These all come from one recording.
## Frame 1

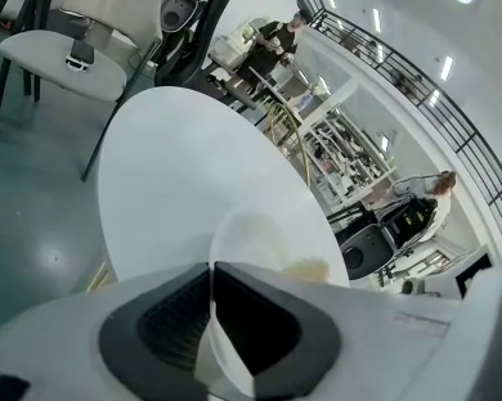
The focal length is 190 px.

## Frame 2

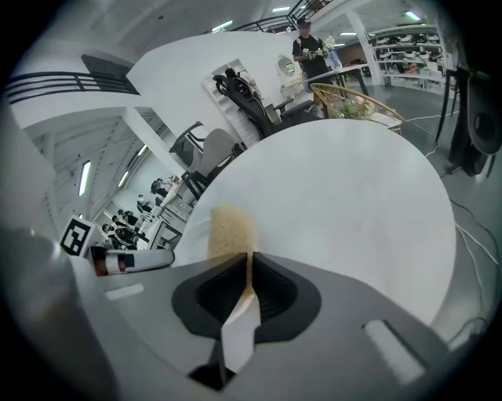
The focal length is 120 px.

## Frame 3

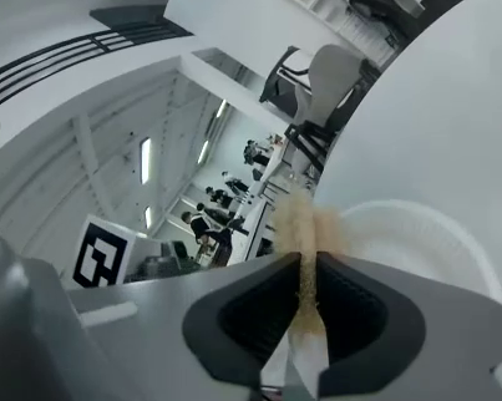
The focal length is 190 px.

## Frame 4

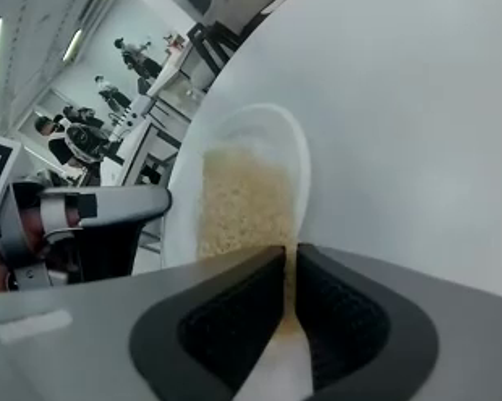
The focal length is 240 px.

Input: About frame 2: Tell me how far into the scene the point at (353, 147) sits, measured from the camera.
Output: around 16.1 centimetres
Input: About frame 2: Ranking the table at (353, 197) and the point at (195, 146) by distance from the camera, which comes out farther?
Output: the point at (195, 146)
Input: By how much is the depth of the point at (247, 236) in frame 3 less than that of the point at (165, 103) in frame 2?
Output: 64.8 centimetres
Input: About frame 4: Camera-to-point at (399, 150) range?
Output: around 13.0 centimetres
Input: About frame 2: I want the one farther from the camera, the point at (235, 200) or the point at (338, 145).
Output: the point at (235, 200)
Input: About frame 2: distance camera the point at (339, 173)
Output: around 15.8 centimetres
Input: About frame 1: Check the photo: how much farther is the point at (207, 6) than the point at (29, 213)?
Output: around 22.0 centimetres
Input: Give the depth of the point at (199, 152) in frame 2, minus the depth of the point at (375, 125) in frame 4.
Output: 108.7 centimetres
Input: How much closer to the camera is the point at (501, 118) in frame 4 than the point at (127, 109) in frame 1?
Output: 7.7 centimetres
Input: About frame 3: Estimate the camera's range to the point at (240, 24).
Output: around 234.6 centimetres
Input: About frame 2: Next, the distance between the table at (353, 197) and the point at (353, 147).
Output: around 10.4 centimetres
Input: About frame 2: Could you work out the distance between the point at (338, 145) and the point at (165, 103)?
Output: around 373.7 centimetres
